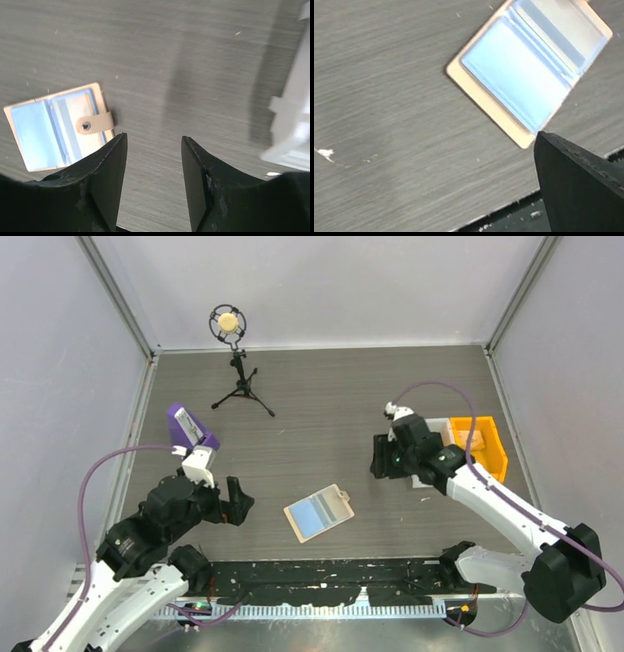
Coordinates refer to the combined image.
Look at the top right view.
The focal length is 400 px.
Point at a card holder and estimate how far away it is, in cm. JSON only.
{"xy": [530, 51], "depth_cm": 36.9}
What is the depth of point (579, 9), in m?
0.393
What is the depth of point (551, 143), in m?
0.132
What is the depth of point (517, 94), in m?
0.359
